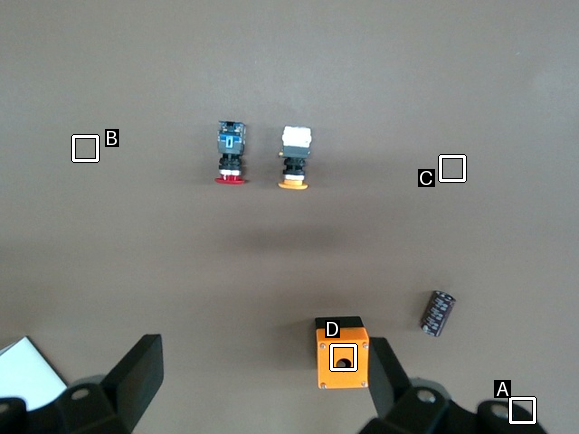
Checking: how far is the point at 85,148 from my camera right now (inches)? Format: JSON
{"value_in": 18.4}
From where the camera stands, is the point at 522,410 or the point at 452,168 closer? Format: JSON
{"value": "point at 522,410"}
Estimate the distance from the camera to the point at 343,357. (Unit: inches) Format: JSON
{"value_in": 19.1}
